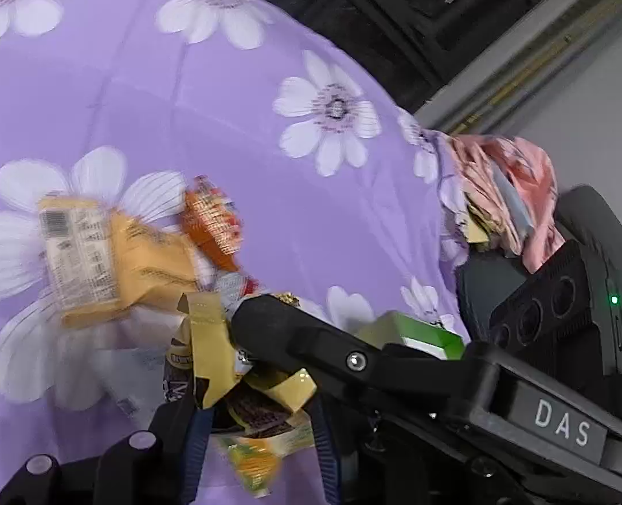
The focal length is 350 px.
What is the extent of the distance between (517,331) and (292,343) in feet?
0.399

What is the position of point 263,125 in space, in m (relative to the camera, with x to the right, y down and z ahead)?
(-0.071, -0.205, 0.535)

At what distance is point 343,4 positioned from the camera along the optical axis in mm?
1038

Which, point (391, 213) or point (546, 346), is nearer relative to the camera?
point (546, 346)

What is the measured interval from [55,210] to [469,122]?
4.867ft

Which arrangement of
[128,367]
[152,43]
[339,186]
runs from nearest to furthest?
1. [128,367]
2. [152,43]
3. [339,186]

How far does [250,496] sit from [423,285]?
2.025 feet

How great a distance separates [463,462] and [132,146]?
0.392m

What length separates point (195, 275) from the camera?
0.263 m

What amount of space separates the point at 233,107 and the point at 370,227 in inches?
12.97

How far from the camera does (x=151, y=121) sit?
38.3cm

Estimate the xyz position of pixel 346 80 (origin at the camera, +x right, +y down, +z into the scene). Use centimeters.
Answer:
(7.8, -34.2, 63.6)

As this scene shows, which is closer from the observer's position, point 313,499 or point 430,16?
point 313,499

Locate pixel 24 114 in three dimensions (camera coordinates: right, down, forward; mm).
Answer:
(-279, -150, 246)

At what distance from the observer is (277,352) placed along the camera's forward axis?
0.096 metres

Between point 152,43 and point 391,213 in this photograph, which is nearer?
point 152,43

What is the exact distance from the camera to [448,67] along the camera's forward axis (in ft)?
4.397

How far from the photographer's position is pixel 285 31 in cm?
53.7

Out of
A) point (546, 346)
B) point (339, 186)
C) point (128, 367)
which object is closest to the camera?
point (546, 346)

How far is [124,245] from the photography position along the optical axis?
0.212 meters

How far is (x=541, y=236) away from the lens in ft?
2.732

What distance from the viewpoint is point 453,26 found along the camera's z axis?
3.912 feet

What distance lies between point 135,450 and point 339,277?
422 mm
